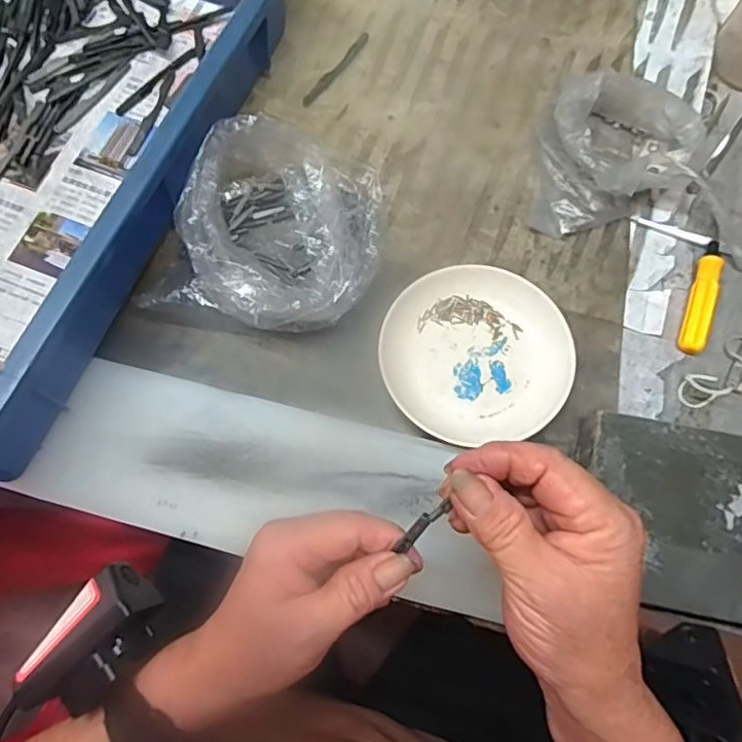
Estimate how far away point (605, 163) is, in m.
0.389
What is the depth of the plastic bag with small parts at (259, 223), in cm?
38.5
